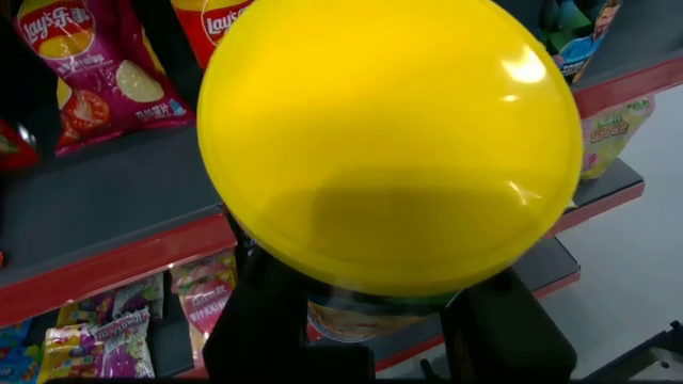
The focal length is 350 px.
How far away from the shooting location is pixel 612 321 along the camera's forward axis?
113.4 centimetres

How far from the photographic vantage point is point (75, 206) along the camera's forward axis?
0.369 m

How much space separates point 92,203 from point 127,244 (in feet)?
0.273

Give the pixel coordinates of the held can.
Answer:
(391, 139)

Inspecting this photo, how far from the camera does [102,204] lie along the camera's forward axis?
36.8 centimetres

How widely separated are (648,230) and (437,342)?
37.97 inches

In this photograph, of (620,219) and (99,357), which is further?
(620,219)

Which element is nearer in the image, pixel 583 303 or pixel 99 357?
pixel 99 357

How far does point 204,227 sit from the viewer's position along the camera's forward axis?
0.341m

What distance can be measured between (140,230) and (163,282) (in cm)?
46.3

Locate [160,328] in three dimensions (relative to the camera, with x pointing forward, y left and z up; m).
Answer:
(0.690, 0.366, -0.261)

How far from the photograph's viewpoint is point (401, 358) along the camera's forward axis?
3.373 ft

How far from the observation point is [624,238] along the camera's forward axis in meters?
1.290

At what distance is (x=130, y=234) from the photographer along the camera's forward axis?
340 mm

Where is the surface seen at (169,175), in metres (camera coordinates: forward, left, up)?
(0.387, 0.195, 0.025)

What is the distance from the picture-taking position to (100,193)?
379 millimetres

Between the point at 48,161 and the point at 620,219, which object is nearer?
the point at 48,161

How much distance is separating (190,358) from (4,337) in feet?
1.305
